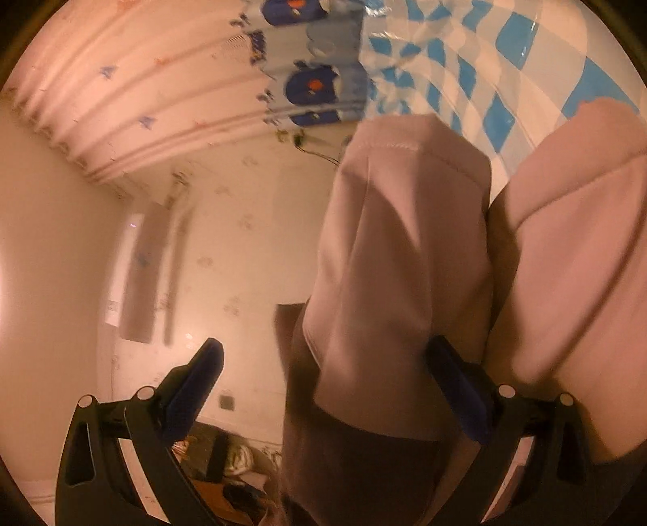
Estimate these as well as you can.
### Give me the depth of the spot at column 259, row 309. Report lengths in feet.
4.2 ft

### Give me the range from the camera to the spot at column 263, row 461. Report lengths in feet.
3.4 ft

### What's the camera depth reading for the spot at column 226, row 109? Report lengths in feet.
2.8 ft

